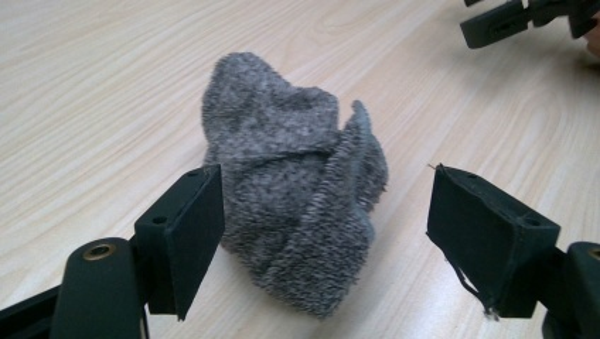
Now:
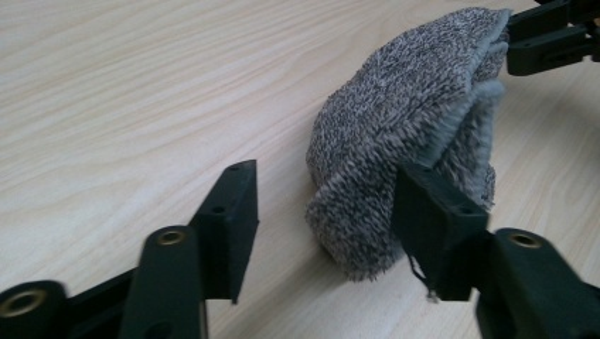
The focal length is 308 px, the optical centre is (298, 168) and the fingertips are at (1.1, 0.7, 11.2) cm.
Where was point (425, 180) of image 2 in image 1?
[170, 246]
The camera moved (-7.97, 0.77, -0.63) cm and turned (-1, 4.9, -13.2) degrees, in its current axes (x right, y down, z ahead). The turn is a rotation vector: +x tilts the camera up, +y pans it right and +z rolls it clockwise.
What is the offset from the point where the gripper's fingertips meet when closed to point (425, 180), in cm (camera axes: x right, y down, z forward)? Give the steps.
Same point in image 1: (170, 246)
Lens distortion: small
With the camera's turn undone = (170, 246) rotated by (1, -4.9, 13.2) degrees = (124, 208)
Disparity in x = 124 - 425 = -301 px
Pixels from centre = 124 - 298 = -174 px
Depth = (focal length * move right - pixels from centre * move ahead) / disparity = (308 * (-7.97) - (-174) * (-0.63)) / (-301) = (-2454.76 - 109.62) / (-301) = -2564.38 / (-301) = 8.5 cm
Right of the camera = (x - centre x) * depth / focal length = (425 - 298) * 8.5 / 308 = 3.5 cm
Down from the camera = (y - centre y) * depth / focal length = (180 - 168) * 8.5 / 308 = 0.3 cm
Offset = (right, down, depth) - fingertips = (3.5, 0.3, 8.5) - (1.1, 0.7, 11.2) = (2.4, -0.4, -2.7) cm
Between the fingers? maybe
